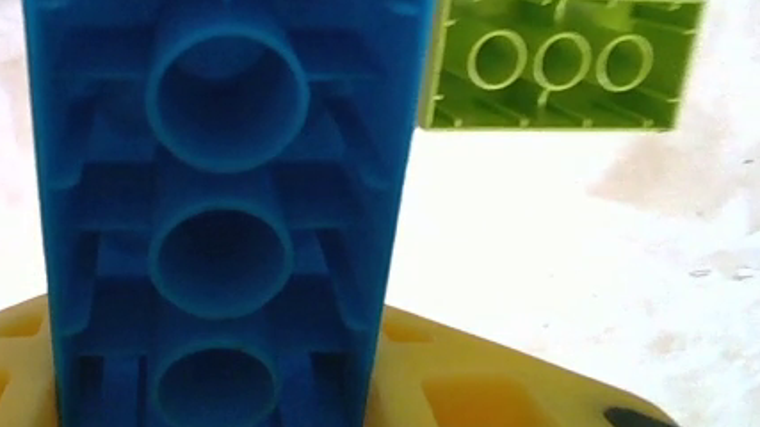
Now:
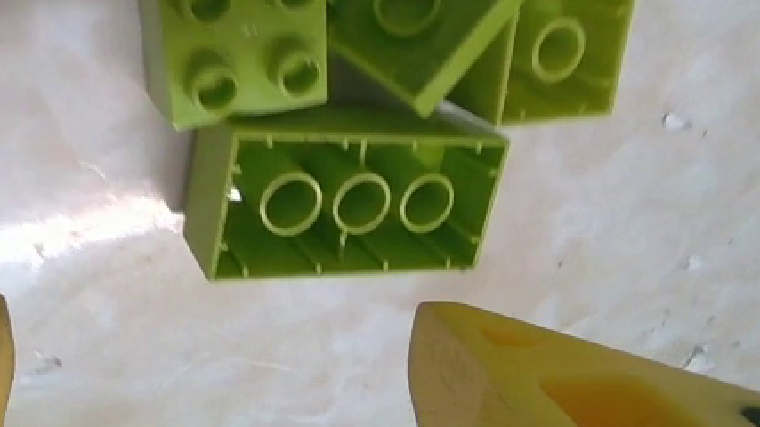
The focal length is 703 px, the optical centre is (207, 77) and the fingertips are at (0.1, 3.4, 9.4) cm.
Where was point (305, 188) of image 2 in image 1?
[508, 44]
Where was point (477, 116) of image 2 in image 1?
out of view
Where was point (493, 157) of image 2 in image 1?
[690, 16]
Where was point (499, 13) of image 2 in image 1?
out of view
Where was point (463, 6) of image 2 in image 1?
out of view
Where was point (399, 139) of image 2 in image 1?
out of view
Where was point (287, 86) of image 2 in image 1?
out of view
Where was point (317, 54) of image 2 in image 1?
out of view
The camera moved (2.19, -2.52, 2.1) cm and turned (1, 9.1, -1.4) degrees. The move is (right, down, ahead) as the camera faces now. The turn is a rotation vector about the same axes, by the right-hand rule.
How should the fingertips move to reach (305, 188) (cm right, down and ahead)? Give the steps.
Match in image 1: (508, 44)
Lens distortion: small
Corrected for the turn = (508, 44) rotated by (-1, -9.1, 1.4) degrees = (384, 63)
Disparity in y = 63 - 188 = -125 px
Pixels from centre = 63 - 77 = -14 px
Depth = (focal length · move down - pixels from centre · move ahead) / disparity = (703 · (-2.52) - (-14) · 2.1) / (-125) = (-1771.56 - (-29.4)) / (-125) = -1742.16 / (-125) = 13.9 cm
Right of the camera = (x - centre x) · depth / focal length = (305 - 207) · 13.9 / 703 = 1.9 cm
Down from the camera = (y - centre y) · depth / focal length = (188 - 77) · 13.9 / 703 = 2.2 cm
Offset = (right, down, depth) - fingertips = (1.9, 2.2, 13.9) - (0.1, 3.4, 9.4) = (1.8, -1.2, 4.5) cm
If I closed now, would that point be between the fingertips? no
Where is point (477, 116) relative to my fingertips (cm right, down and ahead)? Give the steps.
Match in image 1: out of view, so can't triangulate
Estimated depth ≈ 14.8 cm
Right of the camera = (x - centre x) · depth / focal length = (477 - 207) · 14.8 / 703 = 5.7 cm
Down from the camera = (y - centre y) · depth / focal length = (116 - 77) · 14.8 / 703 = 0.8 cm
Offset = (right, down, depth) - fingertips = (5.7, 0.8, 14.8) - (0.1, 3.4, 9.4) = (5.6, -2.6, 5.4) cm
If I closed now, would that point be between the fingertips? no
